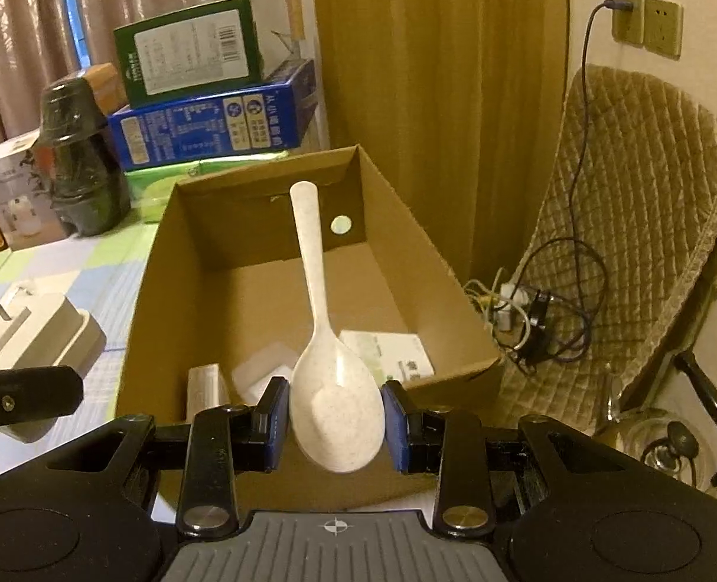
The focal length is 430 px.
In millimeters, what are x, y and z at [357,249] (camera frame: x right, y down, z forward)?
(-2, -51, 546)

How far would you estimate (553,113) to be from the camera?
82.6 centimetres

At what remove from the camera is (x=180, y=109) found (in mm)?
536

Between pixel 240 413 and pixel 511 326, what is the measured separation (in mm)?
821

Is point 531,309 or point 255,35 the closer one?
point 255,35

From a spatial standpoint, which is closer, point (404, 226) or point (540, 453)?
point (540, 453)

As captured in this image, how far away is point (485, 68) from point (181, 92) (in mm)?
556

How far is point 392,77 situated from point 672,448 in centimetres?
73.3

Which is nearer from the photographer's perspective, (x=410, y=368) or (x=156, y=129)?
(x=410, y=368)

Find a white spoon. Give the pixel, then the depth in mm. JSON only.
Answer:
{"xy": [331, 378], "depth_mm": 141}

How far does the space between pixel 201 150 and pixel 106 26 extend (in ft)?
3.924

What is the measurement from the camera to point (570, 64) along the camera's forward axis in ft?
2.458

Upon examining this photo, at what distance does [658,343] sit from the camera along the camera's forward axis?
545 millimetres

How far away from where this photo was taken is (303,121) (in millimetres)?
588

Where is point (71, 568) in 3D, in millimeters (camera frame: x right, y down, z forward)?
(-36, 36, 39)

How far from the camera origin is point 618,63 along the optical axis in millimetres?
613

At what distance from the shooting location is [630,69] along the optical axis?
1.920 ft

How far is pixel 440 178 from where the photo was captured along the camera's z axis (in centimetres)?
88.3
